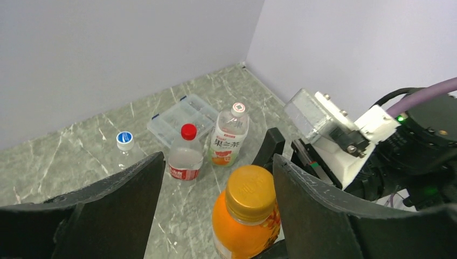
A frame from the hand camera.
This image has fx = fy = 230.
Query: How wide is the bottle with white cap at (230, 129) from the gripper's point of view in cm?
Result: ~7.8 cm
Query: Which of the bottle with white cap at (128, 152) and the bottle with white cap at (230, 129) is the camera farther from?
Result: the bottle with white cap at (230, 129)
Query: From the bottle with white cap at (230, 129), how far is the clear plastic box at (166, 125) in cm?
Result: ~23.4 cm
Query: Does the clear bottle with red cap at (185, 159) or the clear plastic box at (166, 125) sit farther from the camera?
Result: the clear plastic box
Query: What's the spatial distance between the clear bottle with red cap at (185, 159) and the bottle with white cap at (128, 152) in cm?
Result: ~12.2 cm
